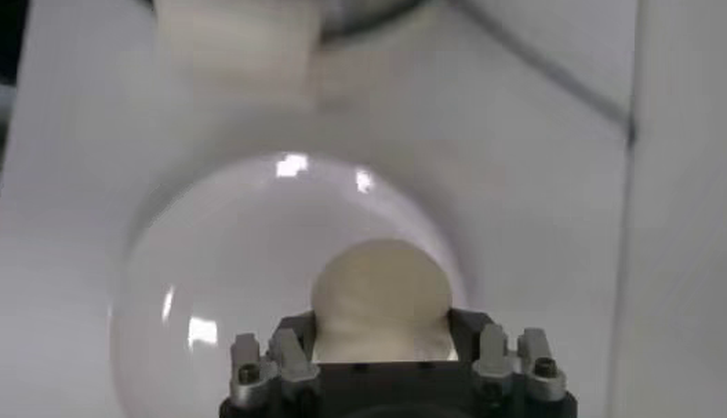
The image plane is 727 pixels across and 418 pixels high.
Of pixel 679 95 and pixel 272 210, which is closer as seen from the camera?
pixel 272 210

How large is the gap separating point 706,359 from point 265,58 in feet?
1.712

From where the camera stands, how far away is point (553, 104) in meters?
0.468

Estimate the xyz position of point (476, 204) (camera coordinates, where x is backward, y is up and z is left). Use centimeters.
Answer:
(-45.1, 0.4, -11.2)

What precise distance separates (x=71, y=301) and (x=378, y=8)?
0.364 m

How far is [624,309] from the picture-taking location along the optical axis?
45.5 centimetres

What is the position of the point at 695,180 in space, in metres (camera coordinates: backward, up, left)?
(-0.475, 0.031, -0.355)

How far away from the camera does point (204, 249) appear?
41.1 centimetres

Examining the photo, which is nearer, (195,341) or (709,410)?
(195,341)

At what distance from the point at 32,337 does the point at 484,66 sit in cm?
49.6

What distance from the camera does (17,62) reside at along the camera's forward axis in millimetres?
854

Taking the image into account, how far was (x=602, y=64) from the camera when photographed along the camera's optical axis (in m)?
0.477

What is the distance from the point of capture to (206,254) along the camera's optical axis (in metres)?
0.411

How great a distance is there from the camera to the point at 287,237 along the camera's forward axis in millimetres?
425

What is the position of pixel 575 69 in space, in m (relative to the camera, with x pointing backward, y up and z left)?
(-0.474, 0.145, -0.222)

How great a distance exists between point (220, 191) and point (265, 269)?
8.2cm

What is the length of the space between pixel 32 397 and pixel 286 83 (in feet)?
1.228

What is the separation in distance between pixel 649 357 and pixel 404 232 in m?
0.289

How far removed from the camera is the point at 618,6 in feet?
1.591

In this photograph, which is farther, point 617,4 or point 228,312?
point 617,4

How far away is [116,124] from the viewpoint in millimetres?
427
